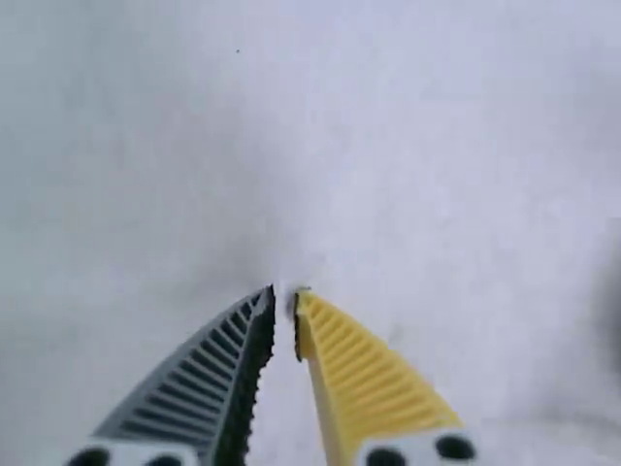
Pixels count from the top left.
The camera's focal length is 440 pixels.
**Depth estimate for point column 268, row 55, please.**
About 14.9 centimetres.

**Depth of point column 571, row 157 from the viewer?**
About 16.0 centimetres.

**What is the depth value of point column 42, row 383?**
About 13.7 centimetres.

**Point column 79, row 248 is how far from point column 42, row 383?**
About 4.4 centimetres.

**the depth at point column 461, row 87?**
About 15.7 centimetres.

